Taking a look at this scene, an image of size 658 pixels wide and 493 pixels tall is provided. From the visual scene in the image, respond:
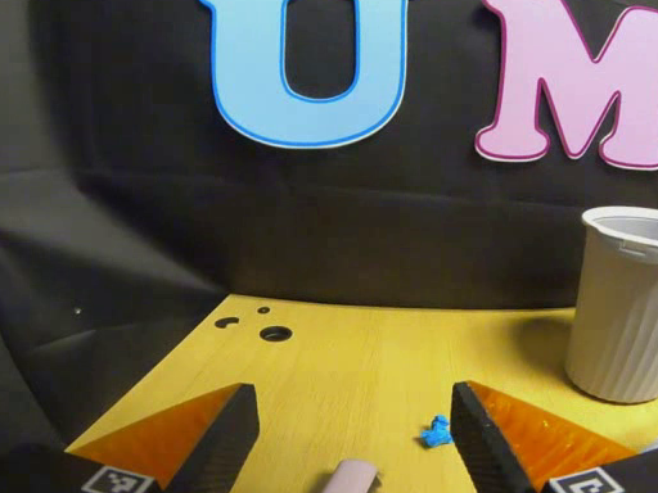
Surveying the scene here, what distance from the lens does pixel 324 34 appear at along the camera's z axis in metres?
0.486

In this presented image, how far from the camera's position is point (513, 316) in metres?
0.660

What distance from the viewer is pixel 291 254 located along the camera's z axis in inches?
26.13

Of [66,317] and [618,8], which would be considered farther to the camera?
[66,317]

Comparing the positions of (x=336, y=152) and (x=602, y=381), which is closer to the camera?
(x=602, y=381)

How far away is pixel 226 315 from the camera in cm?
67.1

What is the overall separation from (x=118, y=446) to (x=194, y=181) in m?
0.567

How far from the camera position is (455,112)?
526 mm

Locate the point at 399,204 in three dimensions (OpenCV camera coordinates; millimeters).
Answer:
(104, -70, 599)

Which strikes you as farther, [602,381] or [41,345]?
[41,345]

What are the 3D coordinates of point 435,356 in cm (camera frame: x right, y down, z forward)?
(14.9, 18.2, 55.9)

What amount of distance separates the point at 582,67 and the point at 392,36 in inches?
11.59

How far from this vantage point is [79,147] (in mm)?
589

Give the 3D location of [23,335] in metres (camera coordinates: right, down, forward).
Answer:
(-0.522, 0.188, 0.548)

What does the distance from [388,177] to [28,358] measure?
0.701 meters

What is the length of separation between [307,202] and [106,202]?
1.154 ft

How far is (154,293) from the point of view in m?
0.676

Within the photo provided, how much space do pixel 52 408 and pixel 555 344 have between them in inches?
33.45

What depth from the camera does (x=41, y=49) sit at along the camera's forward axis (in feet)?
1.669

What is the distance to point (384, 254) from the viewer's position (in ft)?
2.122

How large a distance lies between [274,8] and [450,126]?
31.2cm
